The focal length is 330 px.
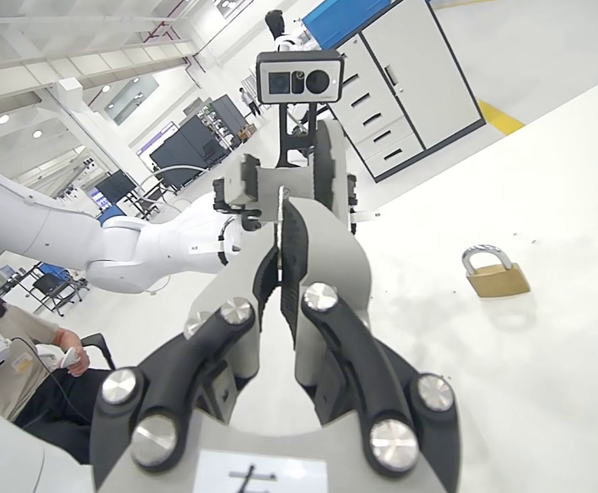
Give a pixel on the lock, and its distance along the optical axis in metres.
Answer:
(493, 274), 0.308 metres

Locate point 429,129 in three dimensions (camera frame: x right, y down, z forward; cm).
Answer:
(82.7, -73.3, 203.0)

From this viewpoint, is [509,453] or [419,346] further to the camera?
[419,346]

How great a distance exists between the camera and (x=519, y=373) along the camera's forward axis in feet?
0.870

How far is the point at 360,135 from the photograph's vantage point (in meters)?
2.073

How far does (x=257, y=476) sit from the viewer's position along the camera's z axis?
2.61 inches

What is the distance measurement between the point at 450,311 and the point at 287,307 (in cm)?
26.7

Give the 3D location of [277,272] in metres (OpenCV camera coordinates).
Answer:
(-0.007, 0.010, 0.135)

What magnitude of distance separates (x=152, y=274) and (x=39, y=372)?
2.860 ft

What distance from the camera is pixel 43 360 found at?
3.270 feet

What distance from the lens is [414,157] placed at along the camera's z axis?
2148 millimetres

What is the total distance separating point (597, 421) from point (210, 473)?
260 millimetres

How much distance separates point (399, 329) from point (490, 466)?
0.147 metres

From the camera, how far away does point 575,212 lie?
0.331 m

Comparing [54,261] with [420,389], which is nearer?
[420,389]

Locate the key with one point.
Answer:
(280, 220)

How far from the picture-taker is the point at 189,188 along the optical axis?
5941 millimetres

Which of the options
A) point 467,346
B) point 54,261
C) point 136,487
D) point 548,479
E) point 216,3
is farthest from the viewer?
point 216,3

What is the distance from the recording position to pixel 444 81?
1856mm
